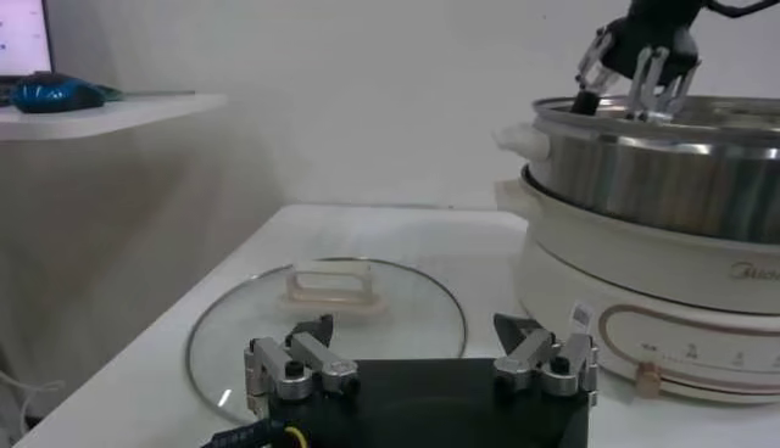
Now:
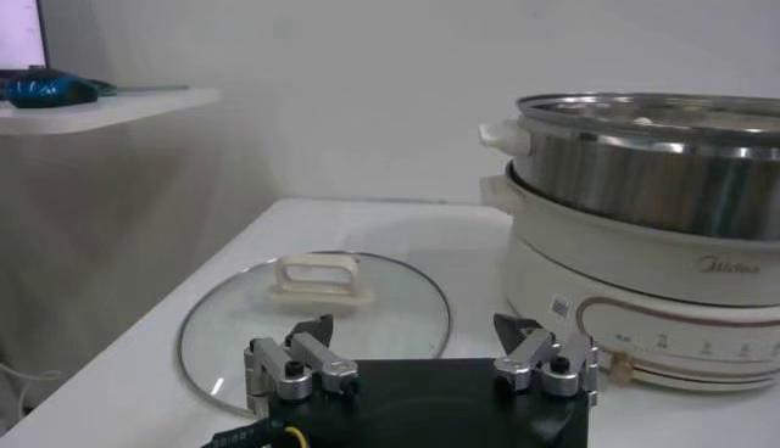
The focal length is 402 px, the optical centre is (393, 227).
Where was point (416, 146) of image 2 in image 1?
[424, 151]
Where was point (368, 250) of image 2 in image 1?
[379, 256]
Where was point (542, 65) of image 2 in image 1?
[552, 68]
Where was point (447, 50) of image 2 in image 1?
[456, 54]
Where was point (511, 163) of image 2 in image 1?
[526, 167]
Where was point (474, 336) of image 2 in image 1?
[488, 344]
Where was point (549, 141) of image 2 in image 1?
[567, 143]
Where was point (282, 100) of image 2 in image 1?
[288, 105]
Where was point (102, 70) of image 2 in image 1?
[107, 75]
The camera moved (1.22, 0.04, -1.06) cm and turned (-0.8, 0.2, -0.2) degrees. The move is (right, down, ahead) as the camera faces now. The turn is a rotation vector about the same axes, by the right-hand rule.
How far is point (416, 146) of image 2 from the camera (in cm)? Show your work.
Same point in image 1: (424, 151)
Lens distortion: small
Corrected for the turn = (424, 151) rotated by (0.8, -0.2, 0.2) degrees = (423, 145)
Parallax in x = 423 − 416 = 7 px, too small to triangulate
Depth by eye ≈ 72.8 cm
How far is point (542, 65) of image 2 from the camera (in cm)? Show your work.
Same point in image 1: (552, 68)
Lens distortion: small
Corrected for the turn = (552, 68) rotated by (0.8, -0.2, 0.2) degrees = (552, 62)
Parallax in x = 552 − 542 = 10 px
Pixels from centre = 552 − 393 = 159 px
Depth = (focal length × move right − pixels from centre × move ahead) / parallax = (402 × 1.22 − 159 × (-1.06)) / 10 = (490.44 − (-168.54)) / 10 = 658.98 / 10 = 65.9 cm
